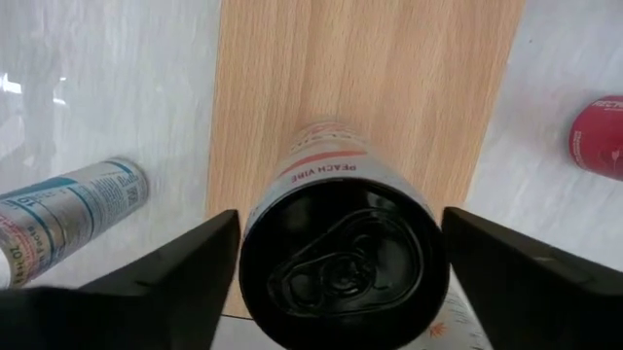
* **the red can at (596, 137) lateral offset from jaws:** right: 203 mm
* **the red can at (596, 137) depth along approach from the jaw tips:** 136 mm
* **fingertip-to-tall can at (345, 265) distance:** 28 mm
